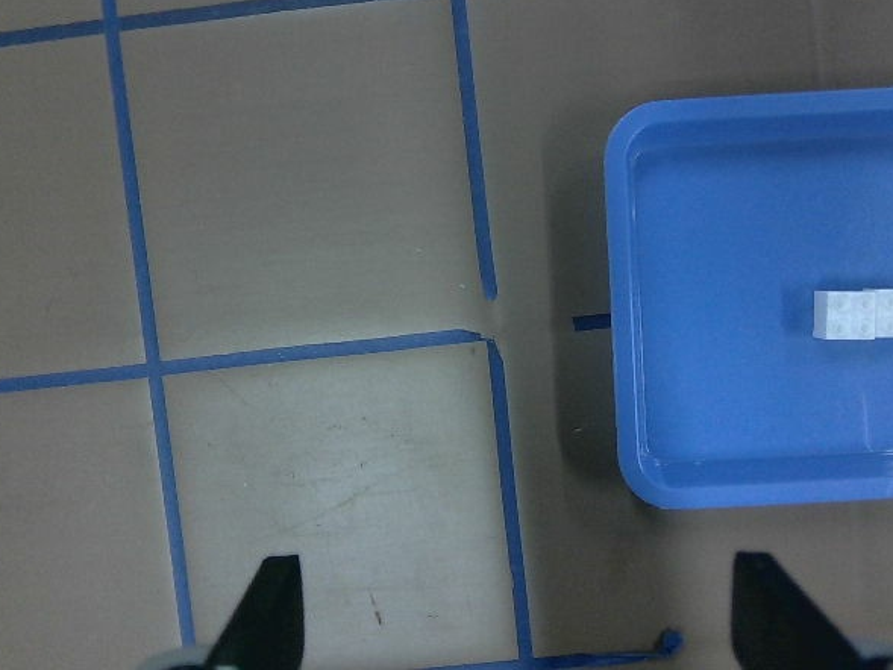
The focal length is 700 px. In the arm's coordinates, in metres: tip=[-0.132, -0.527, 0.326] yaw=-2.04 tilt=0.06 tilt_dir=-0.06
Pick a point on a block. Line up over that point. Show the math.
Block: pixel (845, 314)
Going straight down, the gripper lands at: (497, 368)
Gap right in the picture ~ 0.231 m
Gap up in the picture ~ 0.038 m
Picture right, in the arm's axes = (cos(yaw), sin(yaw)) = (cos(-2.04), sin(-2.04)) = (-0.452, -0.892)
Picture up, in the arm's axes = (-sin(yaw), cos(yaw)) = (0.892, -0.452)
Move = gap right * picture right + gap up * picture up = 0.231 * (-0.452, -0.892) + 0.038 * (0.892, -0.452) = (-0.071, -0.223) m
New position = tip + move = (-0.132, -0.527) + (-0.071, -0.223) = (-0.203, -0.750) m
Length of the move = sqrt((-0.071)**2 + (-0.223)**2) = 0.234 m
Already lined up (within 0.02 m)? 0.234 >= 0.02, so no
